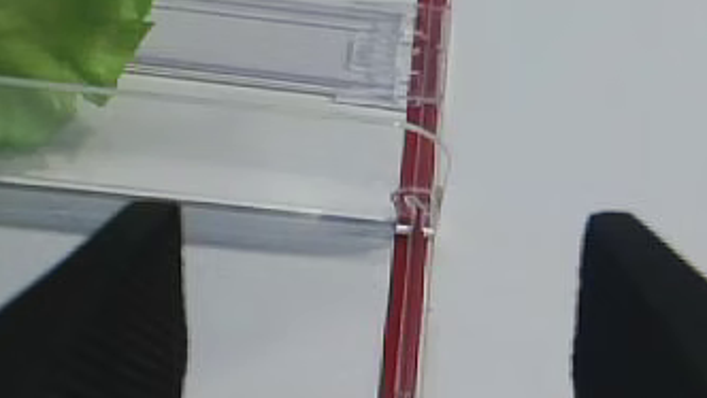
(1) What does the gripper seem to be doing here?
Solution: It seems to be reaching toward the red strip by the clear container, perhaps to grasp it.
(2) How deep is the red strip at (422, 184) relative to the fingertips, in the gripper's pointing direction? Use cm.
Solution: around 17.9 cm
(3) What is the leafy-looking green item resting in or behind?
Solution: A clear plastic container
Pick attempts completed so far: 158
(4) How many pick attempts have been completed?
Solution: 158 pick attempts have been completed.
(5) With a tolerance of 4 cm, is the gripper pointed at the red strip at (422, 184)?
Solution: no
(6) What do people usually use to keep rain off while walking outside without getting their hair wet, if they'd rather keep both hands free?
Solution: A hooded raincoat
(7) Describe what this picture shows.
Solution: Two dark gripper fingers reach over a pale surface toward a clear plastic container with something green at one end and a red strip running along the other.
